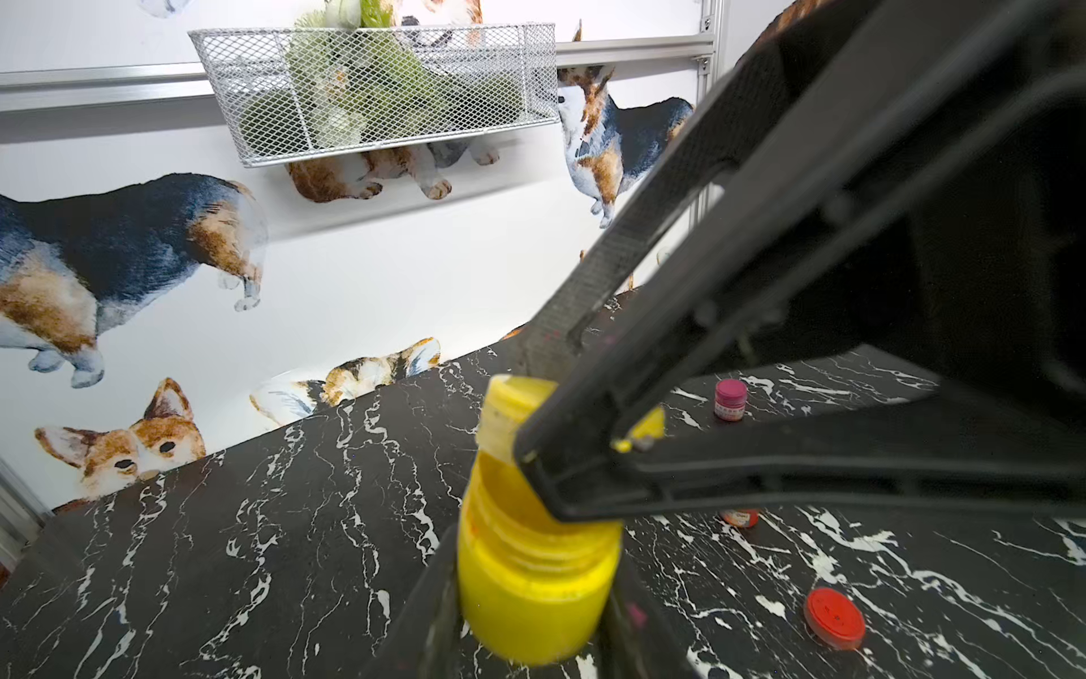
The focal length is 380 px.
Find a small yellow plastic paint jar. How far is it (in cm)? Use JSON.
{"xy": [537, 567], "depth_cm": 6.5}
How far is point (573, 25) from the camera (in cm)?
63.3
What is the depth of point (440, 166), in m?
0.602
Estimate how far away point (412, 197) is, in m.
0.595
